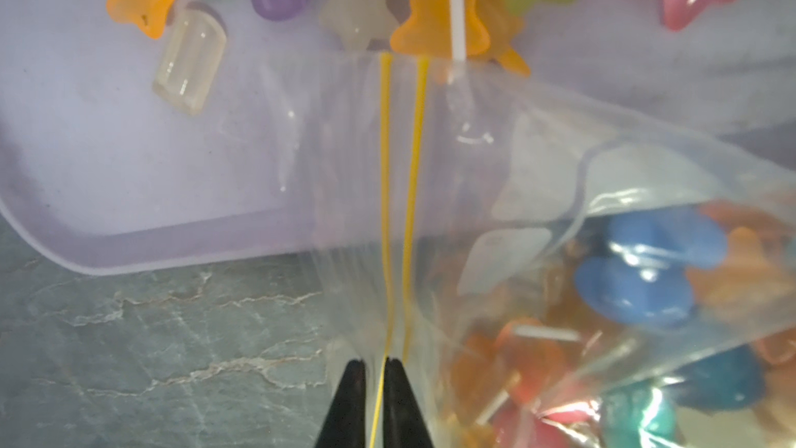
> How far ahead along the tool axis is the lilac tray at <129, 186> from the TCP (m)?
0.048 meters
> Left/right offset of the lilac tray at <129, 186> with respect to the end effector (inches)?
3.5 inches to the left
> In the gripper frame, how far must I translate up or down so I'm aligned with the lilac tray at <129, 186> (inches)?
1.3 inches up
